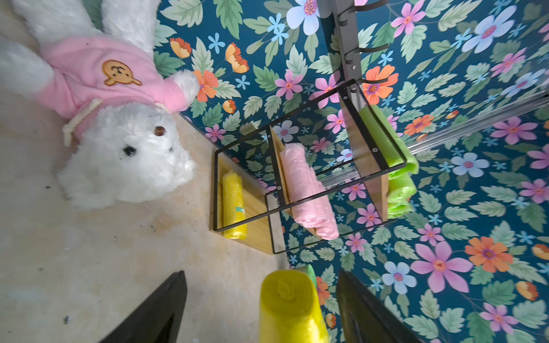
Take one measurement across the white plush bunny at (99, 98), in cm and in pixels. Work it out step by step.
Real size ≈ 21.0 cm
Endpoints: (99, 30), (99, 208)
Apparent size = 208 - 30 = 178 px
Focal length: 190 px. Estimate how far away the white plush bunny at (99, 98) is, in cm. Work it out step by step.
Distance from the camera = focal length * real size / apparent size = 190 * 21.0 / 178 = 22.4 cm
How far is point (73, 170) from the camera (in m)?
0.209
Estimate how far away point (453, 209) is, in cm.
63.4
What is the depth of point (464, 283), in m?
0.557
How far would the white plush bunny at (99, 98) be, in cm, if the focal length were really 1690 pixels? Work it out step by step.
Distance from the camera = focal length * real size / apparent size = 1690 * 21.0 / 178 = 199.4 cm
